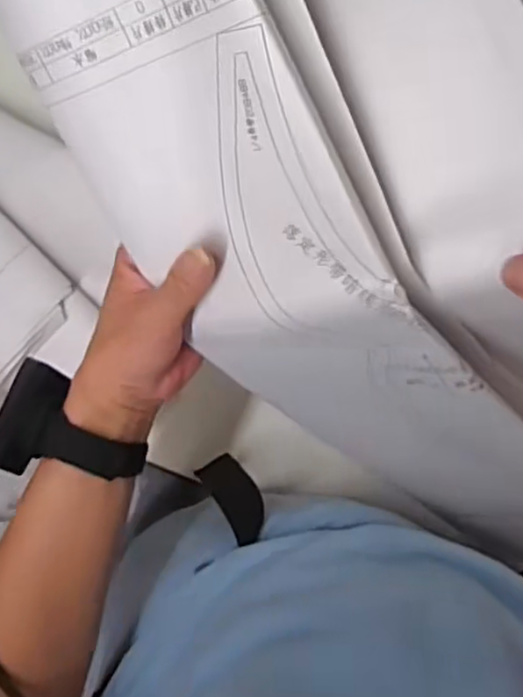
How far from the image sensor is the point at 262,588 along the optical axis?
16.70 inches

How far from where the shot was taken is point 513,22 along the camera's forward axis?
289mm

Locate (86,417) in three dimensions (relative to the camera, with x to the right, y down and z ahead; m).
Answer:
(-0.106, 0.036, 0.401)

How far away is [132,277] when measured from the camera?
0.384m

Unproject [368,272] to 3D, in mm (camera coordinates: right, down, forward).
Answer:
(46, -38, 313)

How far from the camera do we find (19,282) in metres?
0.570

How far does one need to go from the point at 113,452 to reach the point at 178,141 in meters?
0.192

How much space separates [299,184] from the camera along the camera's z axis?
0.993 ft

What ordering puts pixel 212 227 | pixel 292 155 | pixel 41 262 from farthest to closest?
1. pixel 41 262
2. pixel 212 227
3. pixel 292 155

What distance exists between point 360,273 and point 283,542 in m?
0.220

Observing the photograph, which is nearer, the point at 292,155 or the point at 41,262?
the point at 292,155

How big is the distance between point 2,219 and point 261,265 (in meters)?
0.332

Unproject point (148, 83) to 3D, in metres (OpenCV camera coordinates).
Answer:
(-0.055, -0.130, 0.304)

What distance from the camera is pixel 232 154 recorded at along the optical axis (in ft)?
1.024

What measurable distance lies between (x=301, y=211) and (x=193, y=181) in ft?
0.200

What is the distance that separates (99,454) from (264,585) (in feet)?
0.399

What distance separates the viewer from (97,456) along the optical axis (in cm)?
40.7

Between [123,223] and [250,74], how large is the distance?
12.6 centimetres

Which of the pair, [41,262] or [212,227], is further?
[41,262]

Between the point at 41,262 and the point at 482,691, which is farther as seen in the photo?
the point at 41,262

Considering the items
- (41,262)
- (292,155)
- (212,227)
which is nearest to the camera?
(292,155)

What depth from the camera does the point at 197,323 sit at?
39.1 cm

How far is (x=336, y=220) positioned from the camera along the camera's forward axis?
1.000 feet
